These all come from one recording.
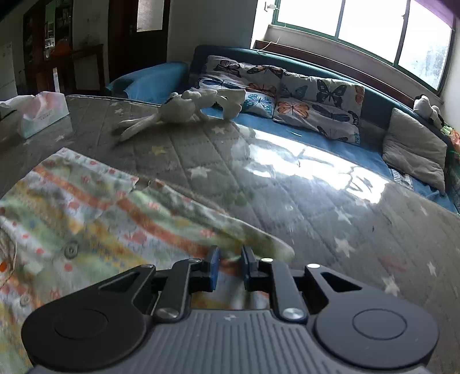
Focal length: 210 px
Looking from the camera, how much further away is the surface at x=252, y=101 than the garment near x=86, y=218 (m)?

1.032m

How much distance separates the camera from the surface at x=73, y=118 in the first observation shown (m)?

0.339m

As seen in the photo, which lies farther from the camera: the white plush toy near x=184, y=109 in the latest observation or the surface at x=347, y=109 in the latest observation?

the surface at x=347, y=109 in the latest observation

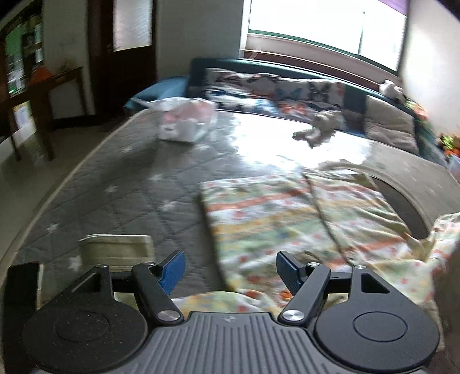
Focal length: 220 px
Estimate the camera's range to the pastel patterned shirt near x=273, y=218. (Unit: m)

0.281m

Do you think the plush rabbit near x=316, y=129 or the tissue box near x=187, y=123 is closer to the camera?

the tissue box

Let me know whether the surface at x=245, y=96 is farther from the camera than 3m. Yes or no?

no

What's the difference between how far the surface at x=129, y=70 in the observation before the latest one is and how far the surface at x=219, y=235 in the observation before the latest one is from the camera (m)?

1.743m

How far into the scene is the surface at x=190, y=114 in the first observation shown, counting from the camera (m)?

0.322m

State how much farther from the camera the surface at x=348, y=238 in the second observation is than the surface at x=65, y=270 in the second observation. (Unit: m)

0.067m

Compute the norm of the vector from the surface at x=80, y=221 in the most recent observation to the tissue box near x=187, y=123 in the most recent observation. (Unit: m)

0.264m

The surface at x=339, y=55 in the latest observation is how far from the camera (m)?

1.790m

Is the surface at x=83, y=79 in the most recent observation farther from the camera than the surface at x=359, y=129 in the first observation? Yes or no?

yes

